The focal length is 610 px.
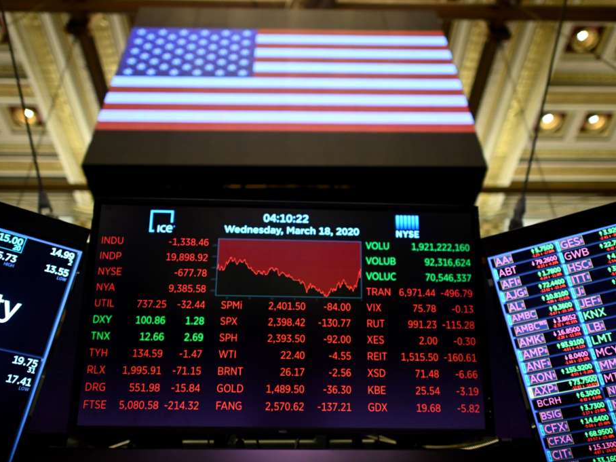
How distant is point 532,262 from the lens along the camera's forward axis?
2.89 meters

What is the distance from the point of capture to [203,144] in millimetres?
3265

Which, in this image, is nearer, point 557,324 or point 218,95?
point 557,324

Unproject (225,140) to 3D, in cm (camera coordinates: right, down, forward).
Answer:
(-44, -49, 330)

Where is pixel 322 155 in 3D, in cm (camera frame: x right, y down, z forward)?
(8, -40, 323)

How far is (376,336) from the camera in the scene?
2697 millimetres

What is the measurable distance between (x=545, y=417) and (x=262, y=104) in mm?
2191

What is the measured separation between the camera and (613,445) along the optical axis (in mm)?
2531

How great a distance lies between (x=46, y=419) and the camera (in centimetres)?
280

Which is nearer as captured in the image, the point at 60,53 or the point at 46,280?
the point at 46,280

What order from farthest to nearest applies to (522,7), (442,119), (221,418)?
1. (522,7)
2. (442,119)
3. (221,418)

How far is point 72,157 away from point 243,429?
28.6ft

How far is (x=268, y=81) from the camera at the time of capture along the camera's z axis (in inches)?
145

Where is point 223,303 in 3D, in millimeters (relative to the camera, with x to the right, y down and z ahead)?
(-376, 323, 2729)

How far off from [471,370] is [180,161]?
174 cm

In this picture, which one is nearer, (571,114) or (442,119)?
(442,119)

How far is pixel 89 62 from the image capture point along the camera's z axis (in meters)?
8.34

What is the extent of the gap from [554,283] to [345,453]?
1223 mm

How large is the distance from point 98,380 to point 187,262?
0.63 metres

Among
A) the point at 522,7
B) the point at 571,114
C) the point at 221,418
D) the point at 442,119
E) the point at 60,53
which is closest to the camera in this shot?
the point at 221,418

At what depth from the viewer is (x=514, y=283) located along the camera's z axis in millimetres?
2897

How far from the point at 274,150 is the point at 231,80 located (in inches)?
27.5

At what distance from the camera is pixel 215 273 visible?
9.14 feet
